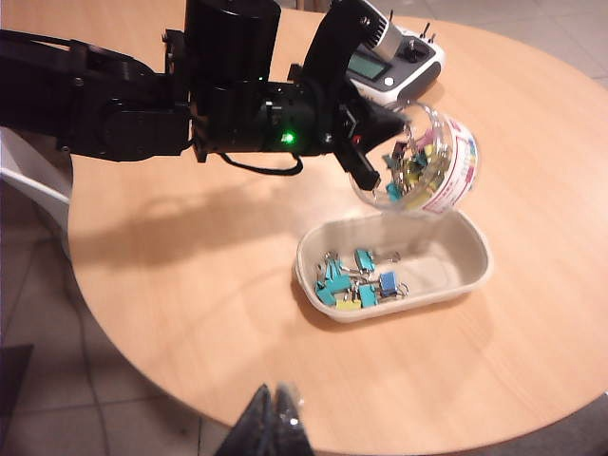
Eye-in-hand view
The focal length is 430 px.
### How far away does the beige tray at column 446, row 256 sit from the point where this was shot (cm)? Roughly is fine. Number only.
48

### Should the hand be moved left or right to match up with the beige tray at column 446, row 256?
right

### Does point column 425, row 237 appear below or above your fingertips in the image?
above

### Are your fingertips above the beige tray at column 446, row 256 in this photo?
no

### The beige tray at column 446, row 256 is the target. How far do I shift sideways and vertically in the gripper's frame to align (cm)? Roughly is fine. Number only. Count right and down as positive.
(15, 20)

